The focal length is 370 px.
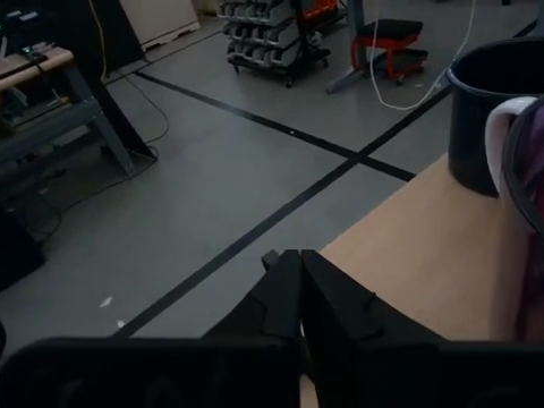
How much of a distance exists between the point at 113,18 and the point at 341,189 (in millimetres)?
3480

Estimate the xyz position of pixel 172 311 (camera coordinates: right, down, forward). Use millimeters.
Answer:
(-412, 445, 1518)

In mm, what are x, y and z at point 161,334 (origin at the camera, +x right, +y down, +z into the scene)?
(-438, 519, 1443)

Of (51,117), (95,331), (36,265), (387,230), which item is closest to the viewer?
(387,230)

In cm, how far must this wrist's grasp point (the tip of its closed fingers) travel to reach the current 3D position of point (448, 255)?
18.4

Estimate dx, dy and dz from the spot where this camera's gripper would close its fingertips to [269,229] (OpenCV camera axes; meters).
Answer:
(-0.024, 0.103, 1.656)

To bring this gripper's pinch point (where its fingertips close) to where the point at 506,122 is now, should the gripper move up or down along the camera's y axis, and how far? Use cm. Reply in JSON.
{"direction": "up", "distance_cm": 6.6}

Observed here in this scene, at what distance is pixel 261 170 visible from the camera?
214.6 cm

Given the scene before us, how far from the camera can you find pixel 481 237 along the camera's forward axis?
25.9cm

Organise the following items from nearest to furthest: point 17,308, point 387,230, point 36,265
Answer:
point 387,230, point 17,308, point 36,265

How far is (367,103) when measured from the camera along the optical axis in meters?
2.447

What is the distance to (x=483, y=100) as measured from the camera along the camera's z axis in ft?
0.780

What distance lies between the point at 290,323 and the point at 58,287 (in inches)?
80.52

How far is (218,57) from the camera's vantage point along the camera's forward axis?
3918 mm

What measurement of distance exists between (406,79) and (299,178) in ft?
3.952

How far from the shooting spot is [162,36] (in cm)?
450.3

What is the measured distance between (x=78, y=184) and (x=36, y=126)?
55.7 cm

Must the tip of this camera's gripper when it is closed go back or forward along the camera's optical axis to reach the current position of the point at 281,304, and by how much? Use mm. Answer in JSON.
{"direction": "back", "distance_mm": 39}

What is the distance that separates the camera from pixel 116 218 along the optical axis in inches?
82.88

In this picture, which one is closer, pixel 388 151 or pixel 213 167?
pixel 388 151

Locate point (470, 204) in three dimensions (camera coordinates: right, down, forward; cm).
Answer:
(15.5, 0.0, 28.4)

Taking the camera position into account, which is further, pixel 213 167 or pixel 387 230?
pixel 213 167

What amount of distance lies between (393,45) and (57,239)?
2.422 m

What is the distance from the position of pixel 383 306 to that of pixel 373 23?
2.985 meters

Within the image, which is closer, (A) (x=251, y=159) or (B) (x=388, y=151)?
(B) (x=388, y=151)

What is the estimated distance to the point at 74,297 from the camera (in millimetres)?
1697

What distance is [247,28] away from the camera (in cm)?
315.6
